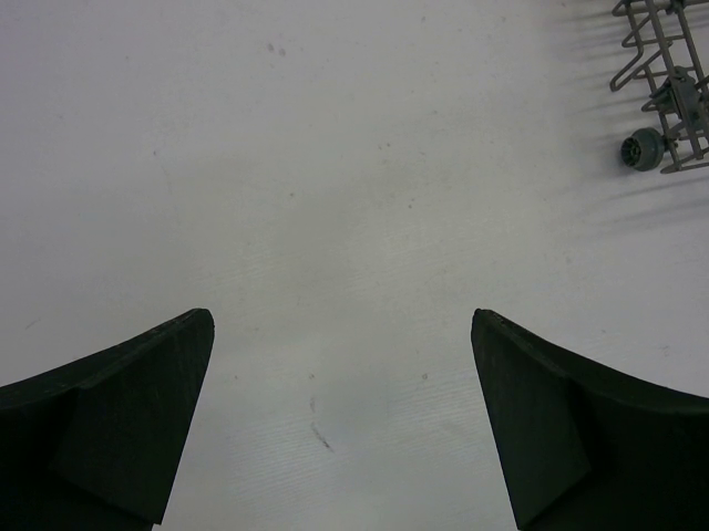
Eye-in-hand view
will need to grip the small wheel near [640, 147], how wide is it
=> Looks like 3.2 centimeters.
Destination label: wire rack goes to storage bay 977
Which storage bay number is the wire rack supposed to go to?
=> The wire rack should go to storage bay 977.
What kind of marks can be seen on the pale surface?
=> The pale surface has scattered small dark specks and a few short scuff marks.
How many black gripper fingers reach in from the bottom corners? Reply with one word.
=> Two
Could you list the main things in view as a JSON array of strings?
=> ["pale surface", "wire rack", "grey wheel", "black gripper fingers"]
